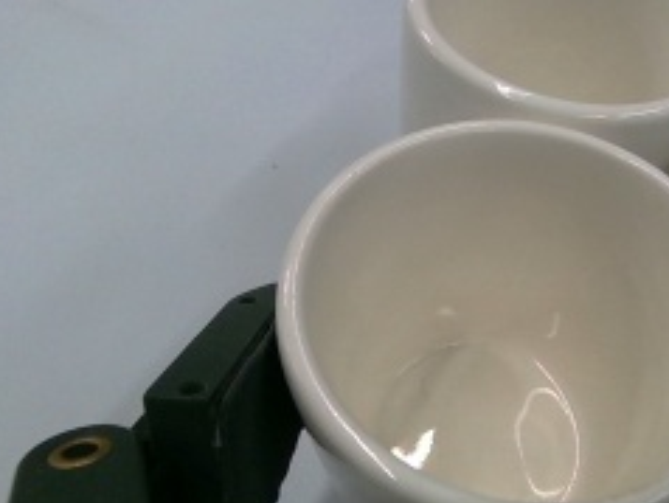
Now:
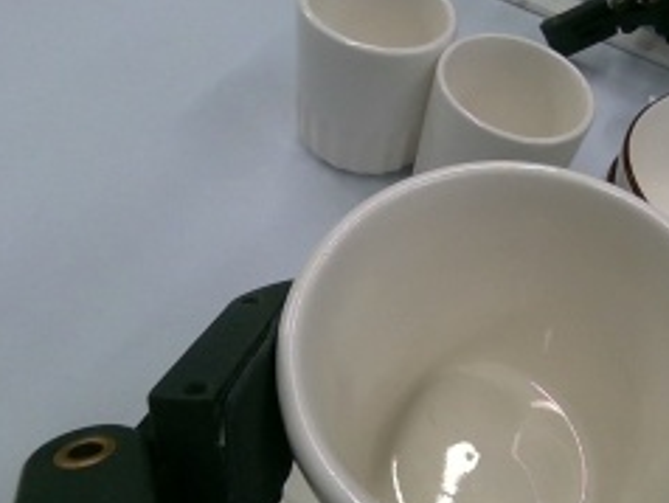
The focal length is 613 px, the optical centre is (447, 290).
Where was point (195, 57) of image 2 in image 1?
[237, 111]
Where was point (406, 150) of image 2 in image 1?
hidden
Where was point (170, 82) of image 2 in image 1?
[195, 158]
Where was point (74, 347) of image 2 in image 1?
out of view
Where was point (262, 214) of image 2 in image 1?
hidden
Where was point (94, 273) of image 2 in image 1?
out of view
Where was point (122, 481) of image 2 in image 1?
on the gripper
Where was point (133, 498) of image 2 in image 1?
on the gripper
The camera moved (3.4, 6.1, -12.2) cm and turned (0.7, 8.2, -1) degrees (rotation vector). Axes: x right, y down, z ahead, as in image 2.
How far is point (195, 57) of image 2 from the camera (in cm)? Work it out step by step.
Same point in image 1: (237, 111)
Lens distortion: small
With the camera's turn undone = (237, 111) rotated by (-0.7, -8.2, 1) degrees = (138, 104)
Parallax in x = 138 − 195 = -57 px
Pixels from centre = 138 − 447 = -309 px
Depth = (focal length × move right − pixels from centre × move ahead) / parallax = (613 × 3.4 − (-309) × (-12.2)) / (-57) = (2084.2 − 3769.8) / (-57) = -1685.6 / (-57) = 29.6 cm
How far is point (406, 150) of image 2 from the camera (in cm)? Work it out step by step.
Same point in image 1: hidden, so can't triangulate
Depth ≈ 26.7 cm
